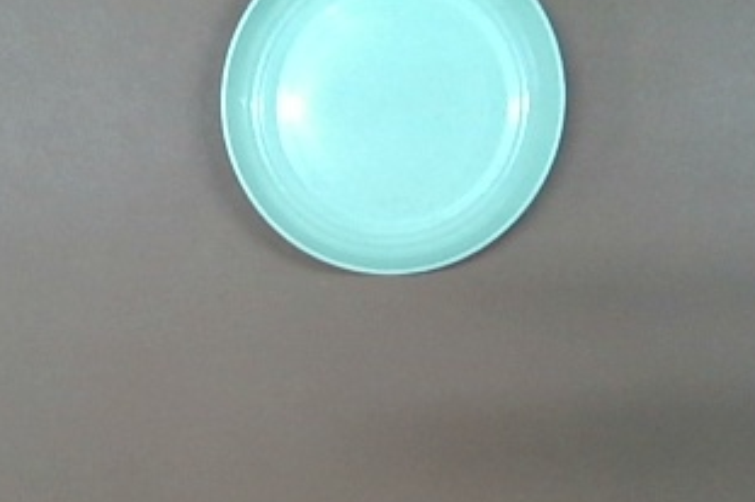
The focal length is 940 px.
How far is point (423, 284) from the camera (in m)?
0.588
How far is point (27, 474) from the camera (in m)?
0.619
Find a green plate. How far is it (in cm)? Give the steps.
Location: (392, 76)
Endpoints: (222, 99), (564, 99)
Apparent size = 564 − 222 = 342 px
Real size ≈ 19.9 cm
Depth = focal length × real size ÷ apparent size = 940 × 19.9 ÷ 342 = 54.7 cm
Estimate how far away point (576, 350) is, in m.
0.591
